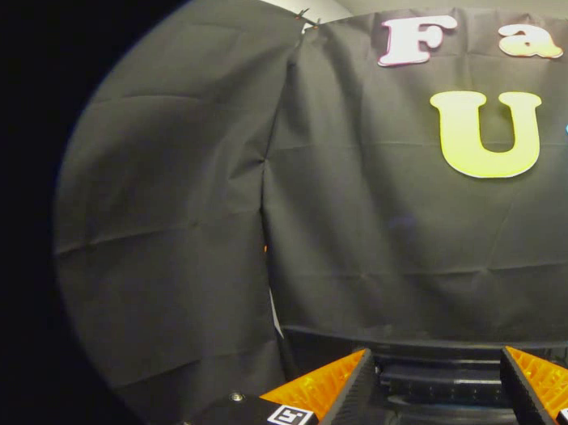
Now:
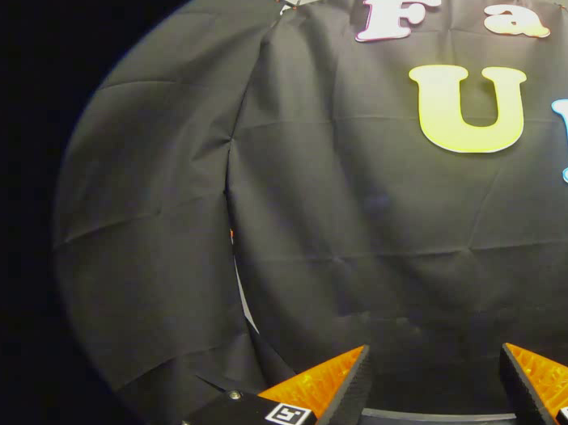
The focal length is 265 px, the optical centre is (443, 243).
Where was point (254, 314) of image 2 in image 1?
[282, 323]
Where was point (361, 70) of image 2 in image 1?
[385, 95]
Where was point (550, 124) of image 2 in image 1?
[565, 148]
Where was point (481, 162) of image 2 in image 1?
[499, 186]
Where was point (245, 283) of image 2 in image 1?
[276, 295]
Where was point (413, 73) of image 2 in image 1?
[433, 99]
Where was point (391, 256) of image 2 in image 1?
[414, 274]
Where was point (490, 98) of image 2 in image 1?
[508, 124]
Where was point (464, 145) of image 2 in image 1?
[483, 171]
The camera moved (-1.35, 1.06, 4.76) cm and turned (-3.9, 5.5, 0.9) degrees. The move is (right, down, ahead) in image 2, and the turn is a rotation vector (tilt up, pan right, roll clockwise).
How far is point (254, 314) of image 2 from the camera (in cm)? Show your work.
Match in image 1: (282, 323)
Lens distortion: too large to triangulate
Depth by eye ≈ 53.3 cm
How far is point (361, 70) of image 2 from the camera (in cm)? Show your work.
Match in image 1: (385, 95)
Lens distortion: too large to triangulate
Depth by eye ≈ 54.7 cm
